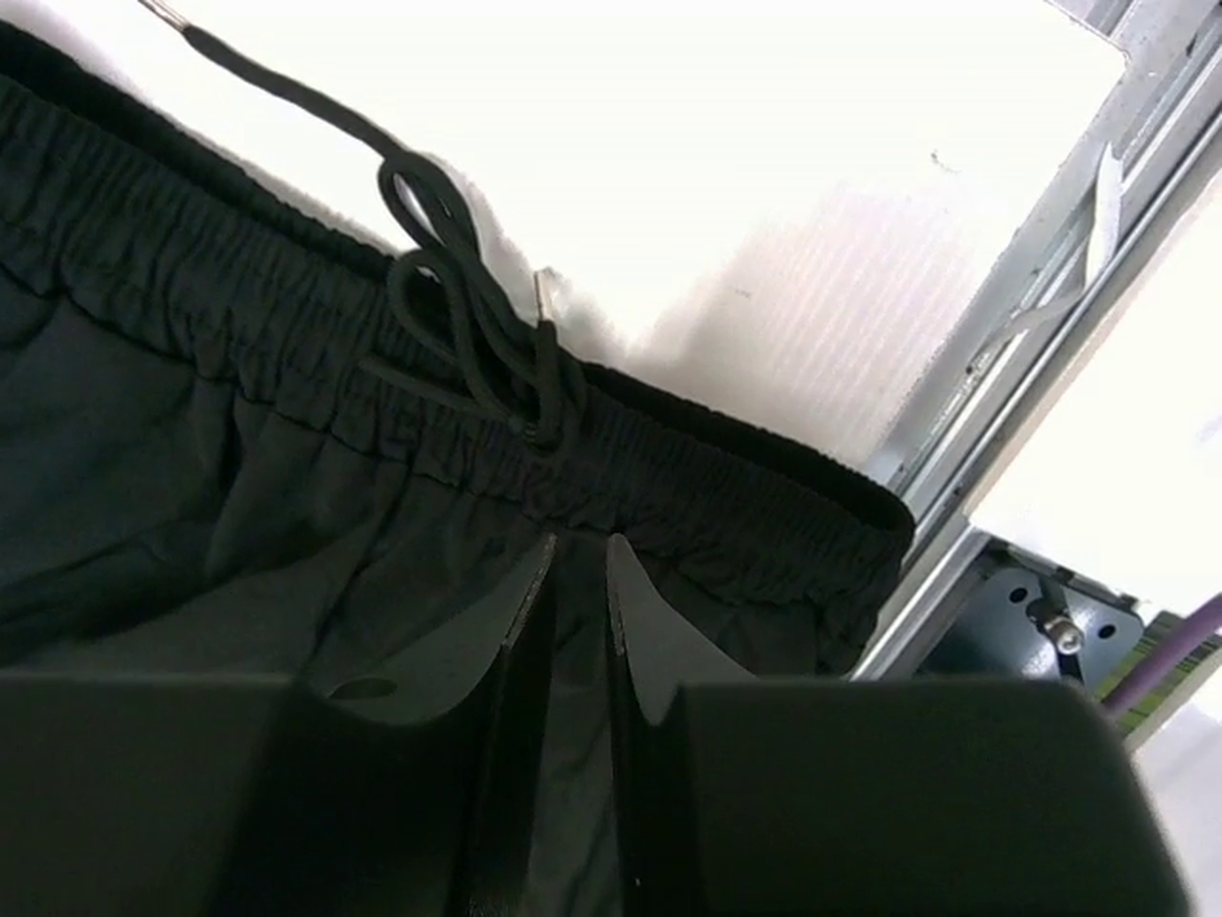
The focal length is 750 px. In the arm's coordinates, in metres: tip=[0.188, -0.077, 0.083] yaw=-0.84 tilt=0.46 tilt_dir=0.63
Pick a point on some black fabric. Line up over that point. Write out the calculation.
Black fabric: at (226, 497)
Where the gripper would land: (578, 448)
Error right in the picture ≈ -0.096 m
Error up in the picture ≈ -0.014 m
Picture right, in the arm's axes = (cos(yaw), sin(yaw)) = (cos(-0.84), sin(-0.84)) = (0.667, -0.745)
Picture up, in the arm's axes = (-sin(yaw), cos(yaw)) = (0.745, 0.667)
Move = error right · picture right + error up · picture up = -0.096 · (0.667, -0.745) + (-0.014) · (0.745, 0.667) = (-0.074, 0.062) m
Goal = tip + move = (0.188, -0.077) + (-0.074, 0.062) = (0.114, -0.015) m
Distance to move = √((-0.074)² + 0.062²) = 0.097 m
Lined up before the move (within 0.02 m)? 0.097 ≥ 0.02, so no
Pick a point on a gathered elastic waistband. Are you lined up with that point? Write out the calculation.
Gathered elastic waistband: at (128, 220)
Where the gripper would land: (578, 448)
Error right in the picture ≈ -0.106 m
Error up in the picture ≈ 0.056 m
Picture right, in the arm's axes = (cos(yaw), sin(yaw)) = (cos(-0.84), sin(-0.84)) = (0.667, -0.745)
Picture up, in the arm's axes = (-sin(yaw), cos(yaw)) = (0.745, 0.667)
Move = error right · picture right + error up · picture up = -0.106 · (0.667, -0.745) + 0.056 · (0.745, 0.667) = (-0.029, 0.116) m
Goal = tip + move = (0.188, -0.077) + (-0.029, 0.116) = (0.159, 0.039) m
Distance to move = √((-0.029)² + 0.116²) = 0.120 m
Lined up (within 0.02 m)? 0.120 ≥ 0.02, so no
